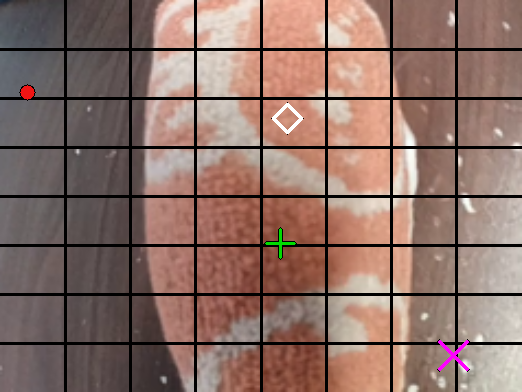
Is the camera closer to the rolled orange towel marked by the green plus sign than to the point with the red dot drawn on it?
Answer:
yes
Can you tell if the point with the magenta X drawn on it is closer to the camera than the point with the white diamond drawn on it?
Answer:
no
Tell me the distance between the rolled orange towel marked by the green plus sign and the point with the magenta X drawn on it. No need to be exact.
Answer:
approximately 0.07 m
